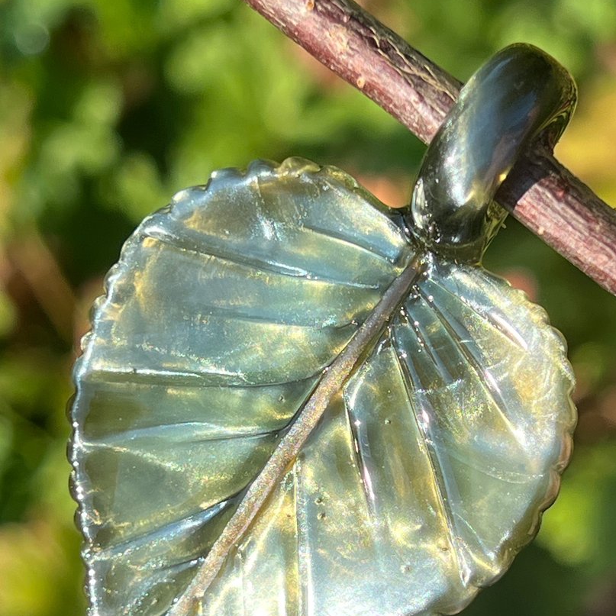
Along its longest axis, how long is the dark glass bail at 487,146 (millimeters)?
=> 15 mm
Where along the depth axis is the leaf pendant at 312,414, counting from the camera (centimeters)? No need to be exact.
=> 10 cm
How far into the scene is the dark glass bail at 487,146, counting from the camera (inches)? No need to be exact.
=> 3 in
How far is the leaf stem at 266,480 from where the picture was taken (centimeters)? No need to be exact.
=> 10 cm
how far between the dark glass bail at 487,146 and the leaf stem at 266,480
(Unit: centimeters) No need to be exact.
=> 3 cm
